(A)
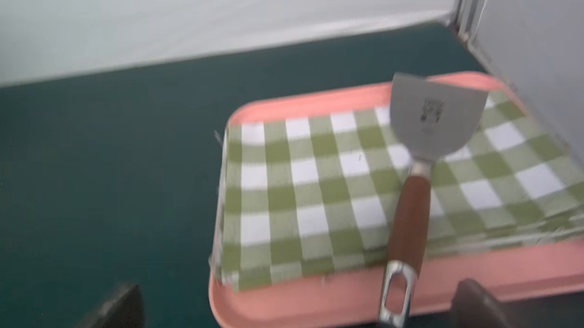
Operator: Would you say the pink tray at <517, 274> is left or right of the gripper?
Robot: Right
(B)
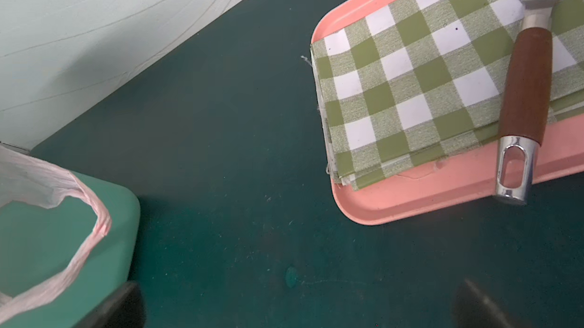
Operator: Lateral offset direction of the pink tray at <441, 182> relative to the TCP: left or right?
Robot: Right
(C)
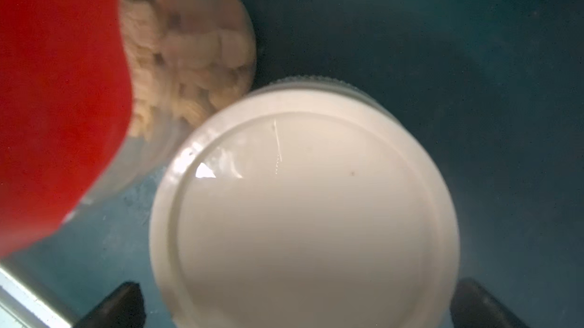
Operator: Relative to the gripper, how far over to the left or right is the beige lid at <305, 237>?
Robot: Right: 0.1 inches
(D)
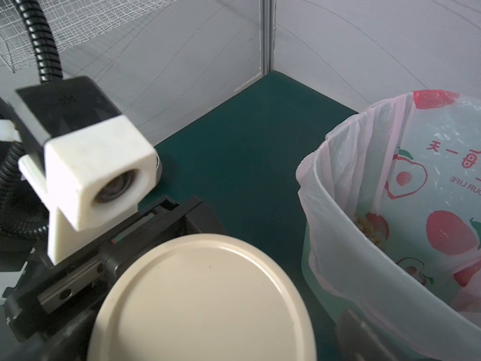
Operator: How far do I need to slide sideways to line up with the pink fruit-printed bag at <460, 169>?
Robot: Right: 11.2 inches
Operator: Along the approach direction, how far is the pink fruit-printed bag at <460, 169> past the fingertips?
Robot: 8.0 inches
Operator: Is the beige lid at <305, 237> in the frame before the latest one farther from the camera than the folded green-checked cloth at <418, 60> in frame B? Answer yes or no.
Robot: No
